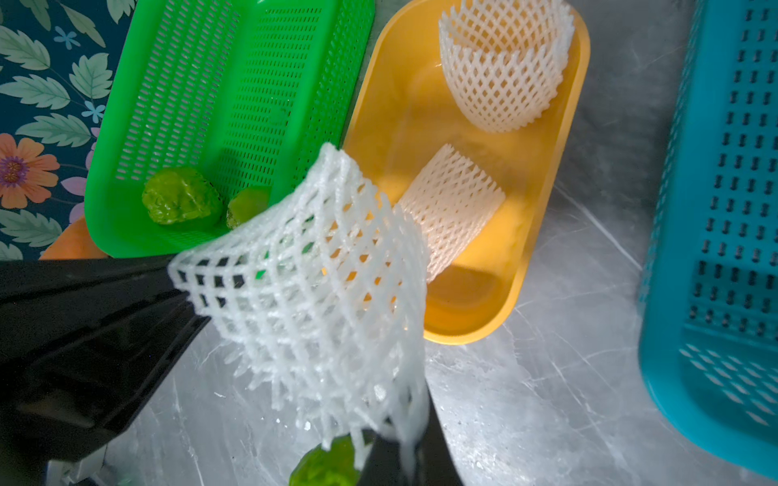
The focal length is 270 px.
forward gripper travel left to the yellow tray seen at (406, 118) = 240 millimetres
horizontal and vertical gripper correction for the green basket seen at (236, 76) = 230 millimetres left; 105 millimetres up
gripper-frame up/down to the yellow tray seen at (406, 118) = 64 millimetres up
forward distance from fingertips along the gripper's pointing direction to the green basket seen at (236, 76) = 360 millimetres
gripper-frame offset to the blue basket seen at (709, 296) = 218 millimetres right; 34 millimetres down; 94 millimetres forward
